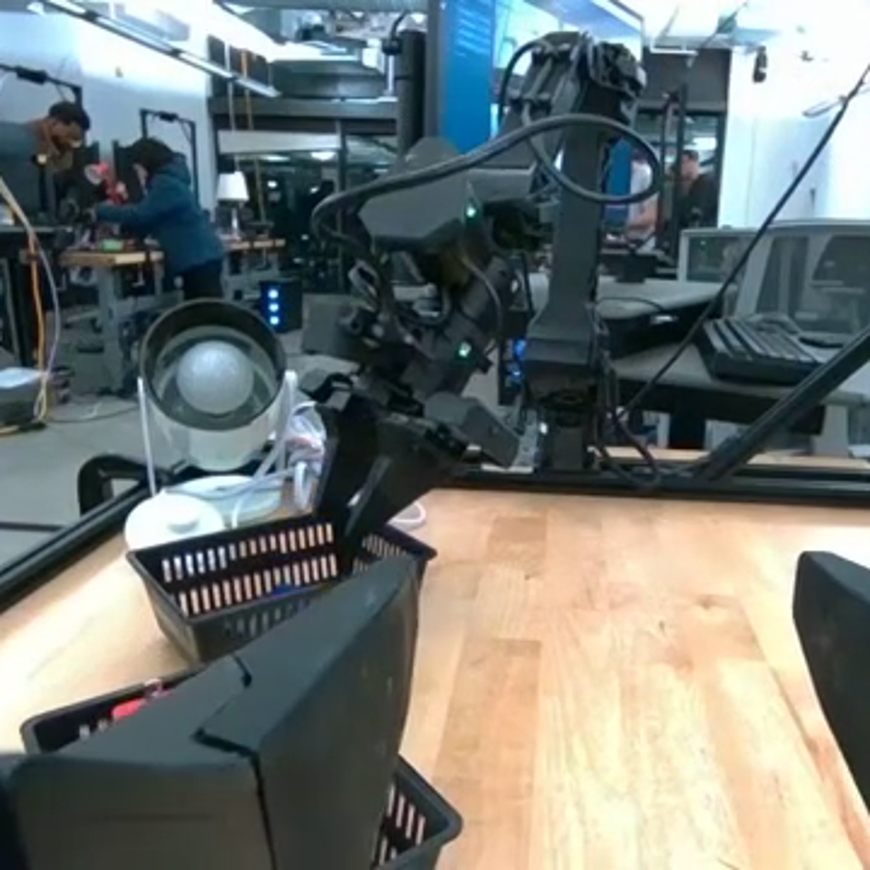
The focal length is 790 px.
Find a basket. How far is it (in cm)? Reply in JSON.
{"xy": [230, 581], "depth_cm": 51.6}
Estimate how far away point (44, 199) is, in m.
3.733
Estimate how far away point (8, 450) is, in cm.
349.5
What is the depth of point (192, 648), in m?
0.415
